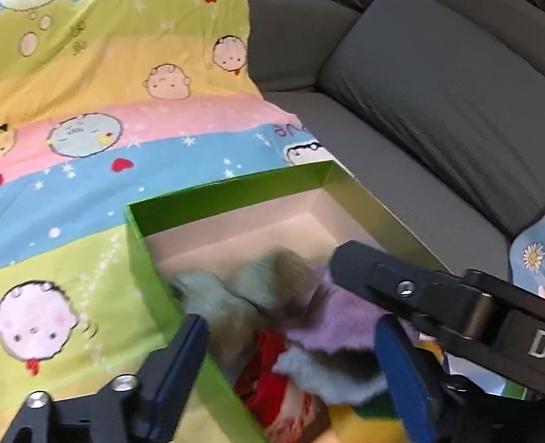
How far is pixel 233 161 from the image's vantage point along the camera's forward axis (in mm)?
371

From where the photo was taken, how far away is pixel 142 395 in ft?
0.233

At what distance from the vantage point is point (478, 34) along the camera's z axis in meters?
0.502

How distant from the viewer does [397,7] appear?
57.5 centimetres

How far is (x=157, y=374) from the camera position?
79 millimetres

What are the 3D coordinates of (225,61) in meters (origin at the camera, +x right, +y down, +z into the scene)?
(-0.085, -0.278, 0.510)

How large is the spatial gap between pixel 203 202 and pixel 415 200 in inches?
13.79

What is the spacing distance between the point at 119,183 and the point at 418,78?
558 millimetres

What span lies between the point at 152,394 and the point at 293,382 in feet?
0.359

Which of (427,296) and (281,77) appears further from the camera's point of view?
(281,77)

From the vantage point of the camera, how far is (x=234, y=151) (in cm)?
38.7

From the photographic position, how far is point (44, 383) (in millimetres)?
157

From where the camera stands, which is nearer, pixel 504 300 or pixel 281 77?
pixel 504 300

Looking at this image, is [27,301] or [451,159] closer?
[27,301]

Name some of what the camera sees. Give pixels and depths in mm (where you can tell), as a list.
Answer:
- purple sock (338, 317): 167 mm
- green box (243, 213): 270 mm
- pale green plush (238, 291)
- cartoon blanket (34, 150): 301 mm

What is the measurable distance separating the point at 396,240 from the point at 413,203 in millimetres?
219

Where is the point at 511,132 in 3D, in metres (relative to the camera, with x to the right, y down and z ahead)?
(0.430, -0.169, 0.454)

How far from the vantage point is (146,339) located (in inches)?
7.97
